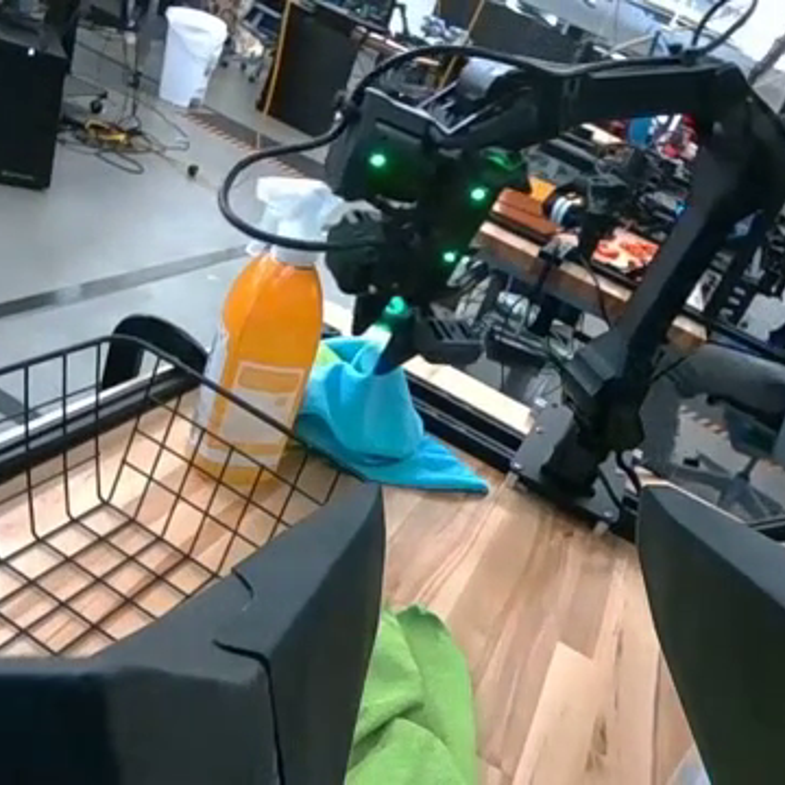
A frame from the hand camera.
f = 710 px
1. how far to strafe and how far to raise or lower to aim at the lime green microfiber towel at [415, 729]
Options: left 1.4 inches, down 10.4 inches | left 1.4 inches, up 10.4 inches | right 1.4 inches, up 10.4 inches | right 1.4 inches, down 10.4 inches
left 1.4 inches, down 10.4 inches
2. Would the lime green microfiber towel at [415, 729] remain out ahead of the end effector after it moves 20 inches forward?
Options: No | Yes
No
